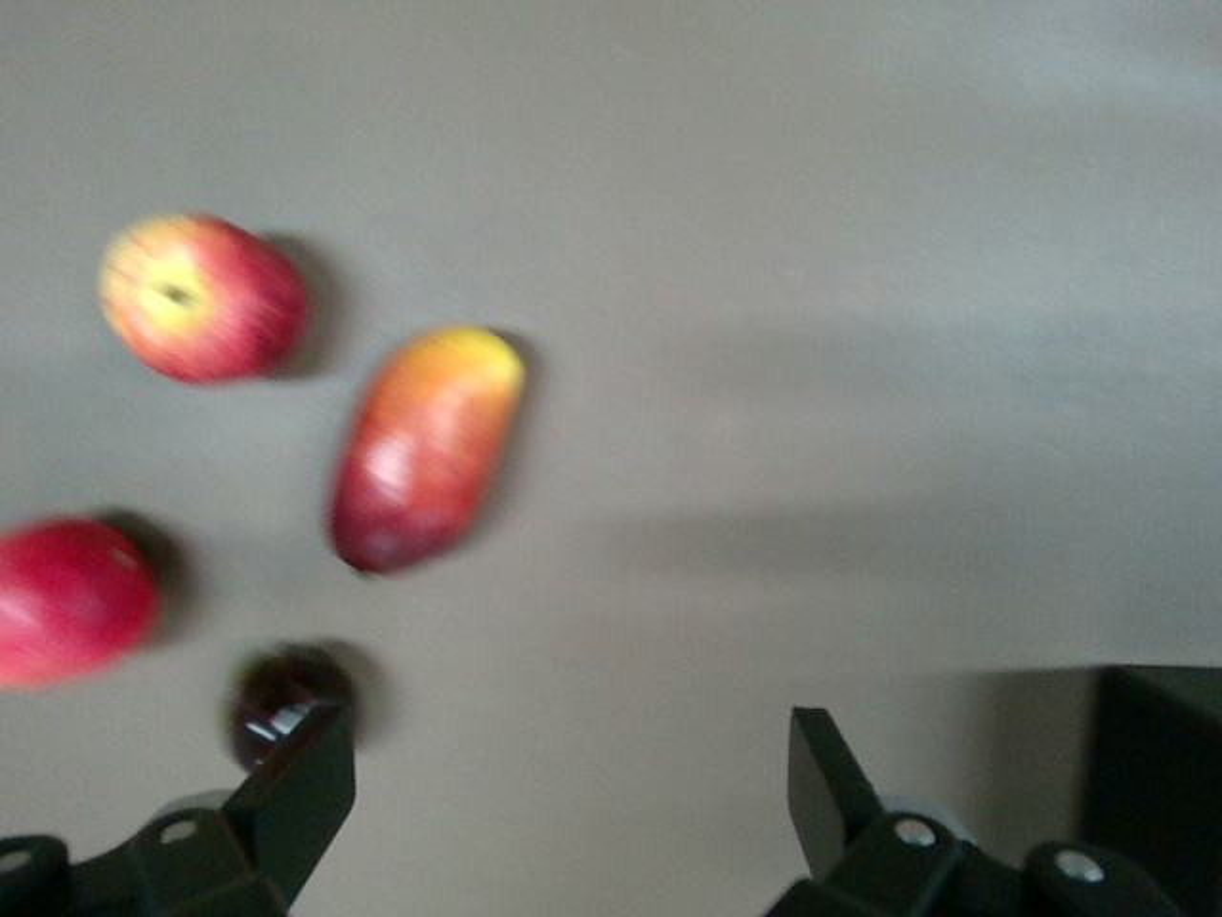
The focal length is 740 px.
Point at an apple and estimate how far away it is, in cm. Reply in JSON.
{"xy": [201, 297], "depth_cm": 29.4}
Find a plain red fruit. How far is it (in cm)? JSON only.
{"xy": [67, 598], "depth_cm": 31.4}
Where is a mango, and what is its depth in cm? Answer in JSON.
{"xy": [422, 447], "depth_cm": 30.8}
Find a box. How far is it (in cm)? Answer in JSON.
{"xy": [1167, 763], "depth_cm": 33.3}
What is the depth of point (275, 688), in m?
0.33
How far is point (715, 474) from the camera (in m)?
0.36
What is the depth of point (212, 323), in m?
0.30
